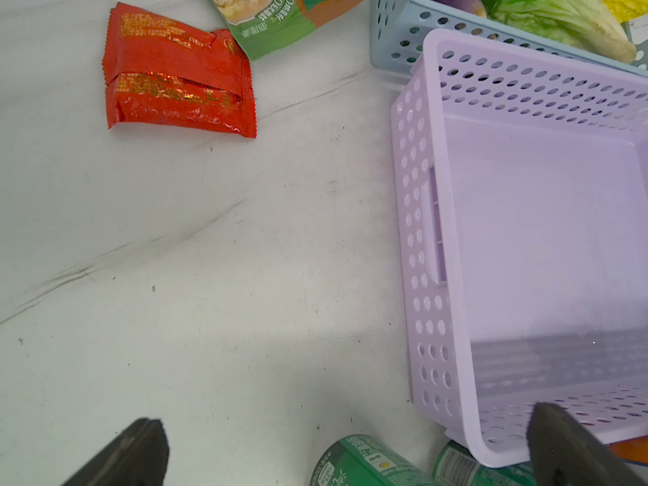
Input: Estimate the red packet near x=176, y=72's real width, not how big it looks in the image.
A. 3.6 cm B. 13.1 cm C. 6.9 cm
Output: C
